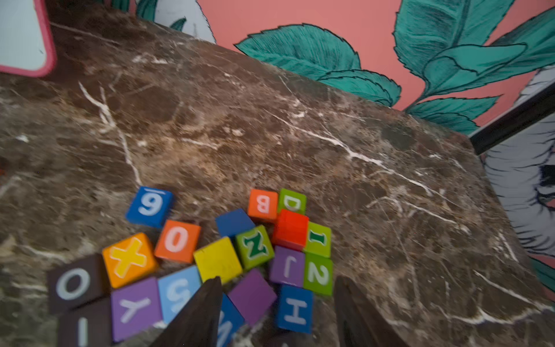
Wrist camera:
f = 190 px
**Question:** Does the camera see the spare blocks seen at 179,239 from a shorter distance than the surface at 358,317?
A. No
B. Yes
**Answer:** A.

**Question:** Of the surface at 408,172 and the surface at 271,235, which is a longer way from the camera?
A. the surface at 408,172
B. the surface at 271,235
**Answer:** A.

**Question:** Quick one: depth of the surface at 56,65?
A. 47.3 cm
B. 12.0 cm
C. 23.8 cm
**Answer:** C.

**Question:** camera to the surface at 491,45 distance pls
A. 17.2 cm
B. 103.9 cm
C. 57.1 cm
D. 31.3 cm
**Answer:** D.

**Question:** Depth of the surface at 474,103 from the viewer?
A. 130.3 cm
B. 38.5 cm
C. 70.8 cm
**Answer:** B.

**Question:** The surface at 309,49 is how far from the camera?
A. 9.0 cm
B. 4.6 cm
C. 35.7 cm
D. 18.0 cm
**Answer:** C.

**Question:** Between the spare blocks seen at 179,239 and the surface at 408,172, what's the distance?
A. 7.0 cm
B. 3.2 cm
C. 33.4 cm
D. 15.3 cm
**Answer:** C.

